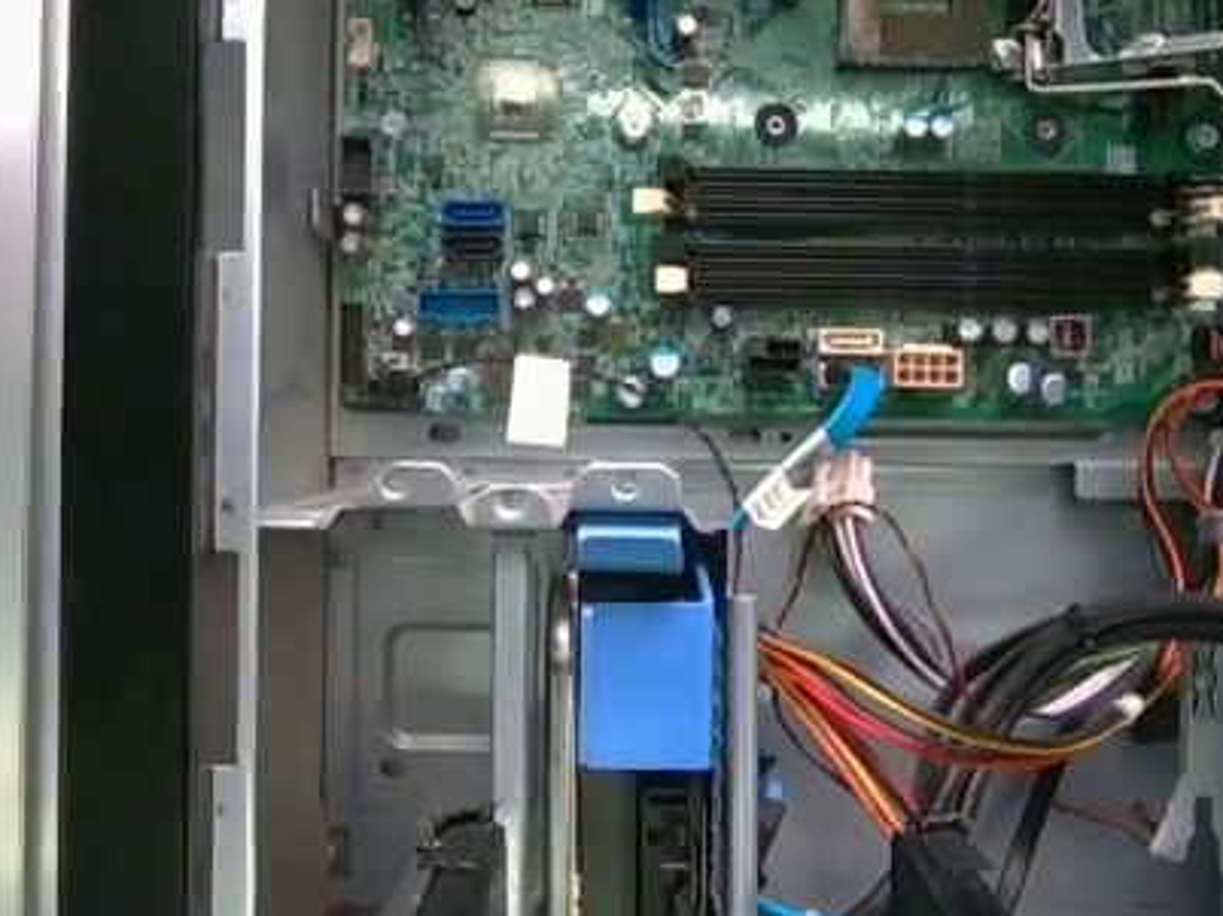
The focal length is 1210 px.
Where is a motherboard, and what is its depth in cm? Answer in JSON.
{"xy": [856, 44], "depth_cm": 33.6}
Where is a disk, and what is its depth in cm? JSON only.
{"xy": [643, 698], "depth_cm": 19.1}
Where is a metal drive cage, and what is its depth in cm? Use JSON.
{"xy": [515, 744], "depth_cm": 19.5}
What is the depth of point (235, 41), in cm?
18.2
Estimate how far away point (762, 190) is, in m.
0.329
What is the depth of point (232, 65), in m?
0.182
